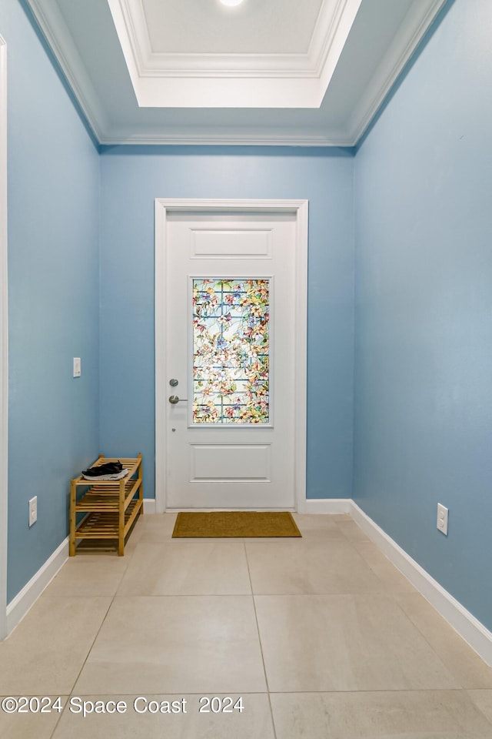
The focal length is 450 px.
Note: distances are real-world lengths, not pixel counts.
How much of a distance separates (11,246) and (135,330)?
1399mm

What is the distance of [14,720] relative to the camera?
137 centimetres

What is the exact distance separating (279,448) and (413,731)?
2.04 meters

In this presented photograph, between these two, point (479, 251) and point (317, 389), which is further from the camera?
point (317, 389)

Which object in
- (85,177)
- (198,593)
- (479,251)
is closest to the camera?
(479,251)

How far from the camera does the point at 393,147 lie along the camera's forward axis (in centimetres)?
248

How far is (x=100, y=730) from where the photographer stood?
1339mm

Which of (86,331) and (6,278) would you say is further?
(86,331)

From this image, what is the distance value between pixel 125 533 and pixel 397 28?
299 cm

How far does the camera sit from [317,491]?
3248mm

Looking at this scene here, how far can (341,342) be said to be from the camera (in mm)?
3225

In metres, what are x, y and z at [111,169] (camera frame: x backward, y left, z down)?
(-3.13, 0.93, -1.38)

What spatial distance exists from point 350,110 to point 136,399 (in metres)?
2.37

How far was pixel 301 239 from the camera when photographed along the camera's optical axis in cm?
318

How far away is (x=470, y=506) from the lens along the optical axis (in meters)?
1.74

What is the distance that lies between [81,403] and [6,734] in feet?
5.59

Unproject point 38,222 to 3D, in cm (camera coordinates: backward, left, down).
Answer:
(-207, 94, -67)

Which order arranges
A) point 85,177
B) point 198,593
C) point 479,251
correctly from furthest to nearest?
1. point 85,177
2. point 198,593
3. point 479,251

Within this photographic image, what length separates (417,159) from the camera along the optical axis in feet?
7.16

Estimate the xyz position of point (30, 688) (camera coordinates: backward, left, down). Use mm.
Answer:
(-1498, 711, 1051)

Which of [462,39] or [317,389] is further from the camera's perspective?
[317,389]

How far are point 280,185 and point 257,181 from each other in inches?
6.2

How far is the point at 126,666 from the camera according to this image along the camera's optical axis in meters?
1.61
